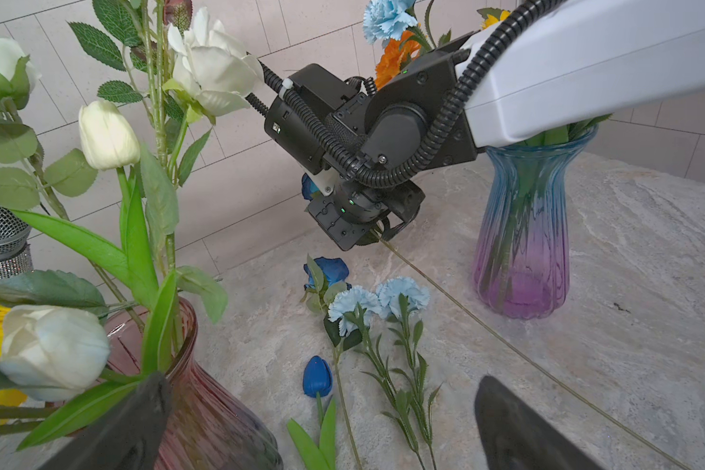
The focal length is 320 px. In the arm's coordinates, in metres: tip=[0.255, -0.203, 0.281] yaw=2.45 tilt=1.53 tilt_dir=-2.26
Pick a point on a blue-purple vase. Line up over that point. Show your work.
Blue-purple vase: pixel (520, 243)
Going straight down, the gripper lands: below the image
Error right in the image ~ 0.182 m
Error up in the image ~ 0.229 m
Image right, in the arm's axes = (cos(yaw), sin(yaw)) = (cos(2.45), sin(2.45)) = (-0.770, 0.638)
Image up, in the arm's axes = (-sin(yaw), cos(yaw)) = (-0.638, -0.770)
Move = error right * image right + error up * image up = 0.182 * (-0.770, 0.638) + 0.229 * (-0.638, -0.770) = (-0.286, -0.060) m
Goal = tip + move = (0.255, -0.203) + (-0.286, -0.060) = (-0.031, -0.263) m
Length of the move = sqrt((-0.286)**2 + (-0.060)**2) = 0.292 m
Lined up before the move (within 0.02 m)? 0.292 >= 0.02, so no
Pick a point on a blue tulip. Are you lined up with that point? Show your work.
Blue tulip: pixel (318, 376)
Going straight down, the gripper lands: below the image
Error right in the image ~ -0.069 m
Error up in the image ~ 0.175 m
Image right, in the arm's axes = (cos(yaw), sin(yaw)) = (cos(2.45), sin(2.45)) = (-0.770, 0.638)
Image up, in the arm's axes = (-sin(yaw), cos(yaw)) = (-0.638, -0.770)
Move = error right * image right + error up * image up = -0.069 * (-0.770, 0.638) + 0.175 * (-0.638, -0.770) = (-0.059, -0.179) m
Goal = tip + move = (0.255, -0.203) + (-0.059, -0.179) = (0.196, -0.382) m
Length of the move = sqrt((-0.059)**2 + (-0.179)**2) = 0.188 m
Lined up (within 0.02 m)? 0.188 >= 0.02, so no
